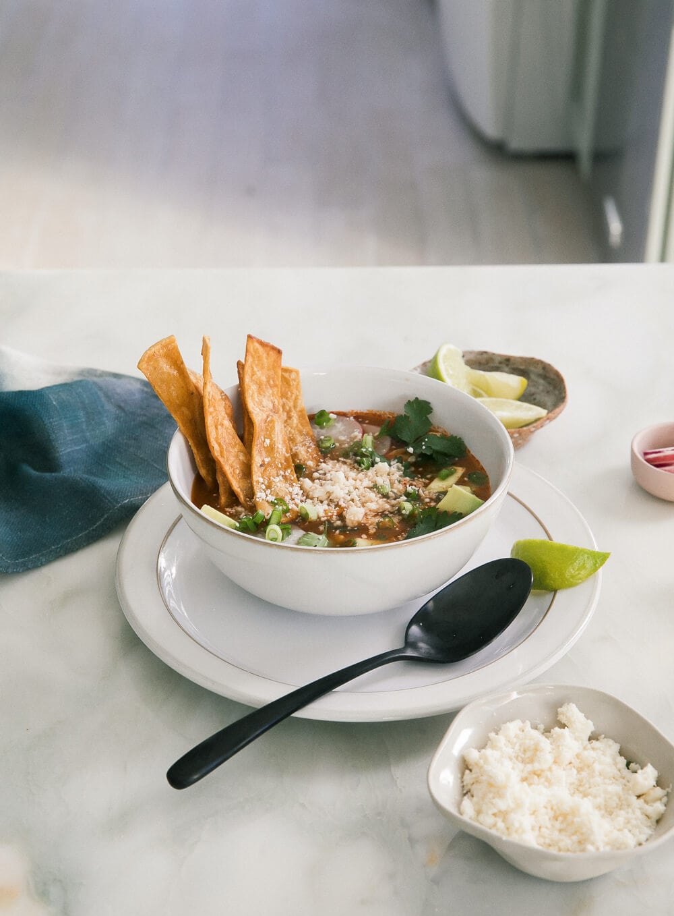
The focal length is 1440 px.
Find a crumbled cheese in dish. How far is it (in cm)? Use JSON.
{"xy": [561, 788], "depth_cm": 61.9}
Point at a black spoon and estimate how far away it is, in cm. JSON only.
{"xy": [424, 640], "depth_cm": 70.1}
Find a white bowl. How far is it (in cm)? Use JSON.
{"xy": [357, 564], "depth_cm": 67.4}
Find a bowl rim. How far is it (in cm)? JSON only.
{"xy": [364, 548], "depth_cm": 67.0}
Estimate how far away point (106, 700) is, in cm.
70.9
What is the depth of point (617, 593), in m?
0.774
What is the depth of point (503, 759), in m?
0.622
